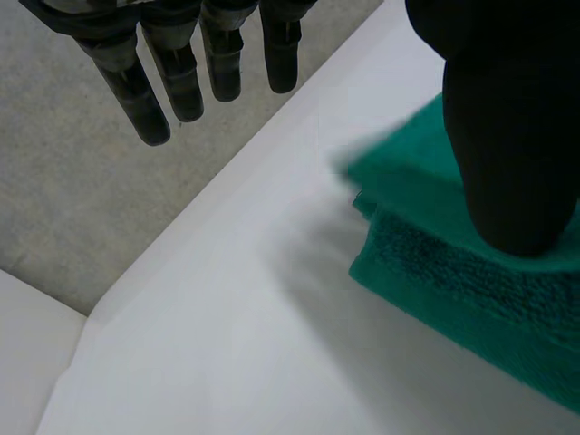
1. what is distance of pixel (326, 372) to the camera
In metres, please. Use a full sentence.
Pixel (326, 372) sits 0.177 metres from the camera.
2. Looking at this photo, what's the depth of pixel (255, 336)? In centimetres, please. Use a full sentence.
The distance between the lens and pixel (255, 336) is 23.1 centimetres.
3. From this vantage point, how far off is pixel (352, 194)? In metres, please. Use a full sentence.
Measured from the camera, pixel (352, 194) is 0.262 metres away.
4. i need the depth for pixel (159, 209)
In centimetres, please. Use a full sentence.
In camera coordinates, pixel (159, 209) has a depth of 61.1 centimetres.
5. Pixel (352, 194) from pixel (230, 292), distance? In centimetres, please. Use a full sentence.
The direct distance between pixel (352, 194) and pixel (230, 292) works out to 12.6 centimetres.
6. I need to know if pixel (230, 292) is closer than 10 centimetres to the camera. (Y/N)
N.
